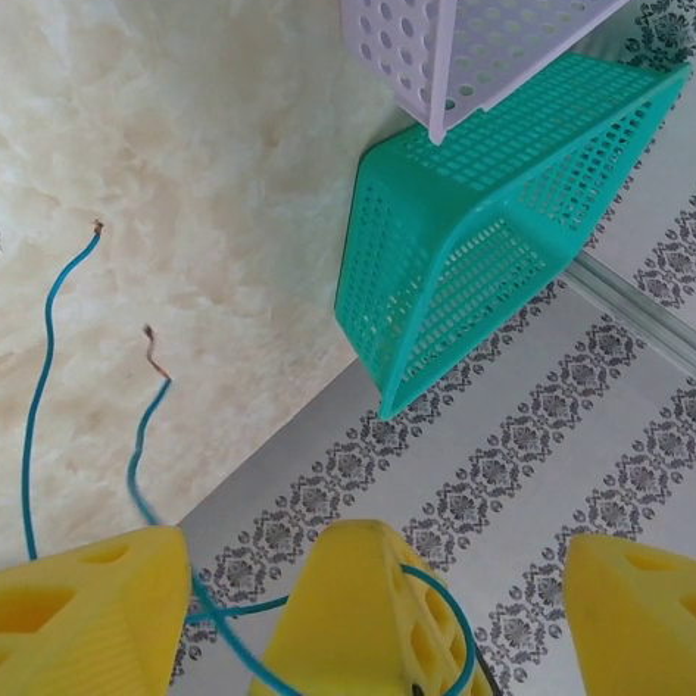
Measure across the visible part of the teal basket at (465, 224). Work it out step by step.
True span ≈ 33.8 cm
Edge pixels: (339, 321), (630, 66)
Span in pixels = √((630 − 339)² + (321 − 66)²) = 387 px
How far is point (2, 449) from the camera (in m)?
0.335
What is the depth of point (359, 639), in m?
0.115
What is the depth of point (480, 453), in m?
0.720
